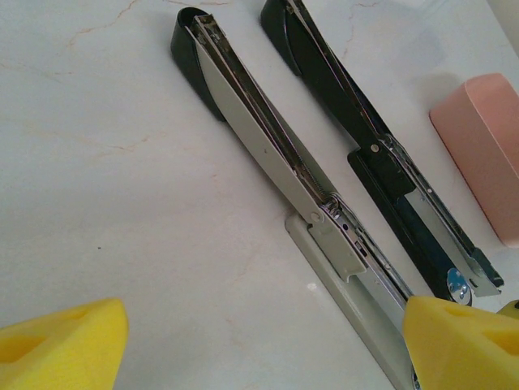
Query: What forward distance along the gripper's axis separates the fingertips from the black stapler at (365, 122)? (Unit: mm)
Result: 162 mm
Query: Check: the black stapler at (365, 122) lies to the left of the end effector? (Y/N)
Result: N
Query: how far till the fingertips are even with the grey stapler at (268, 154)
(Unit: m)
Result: 0.107 m
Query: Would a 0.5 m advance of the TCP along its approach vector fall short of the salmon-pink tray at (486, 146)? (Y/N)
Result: N
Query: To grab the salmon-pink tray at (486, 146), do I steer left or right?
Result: right
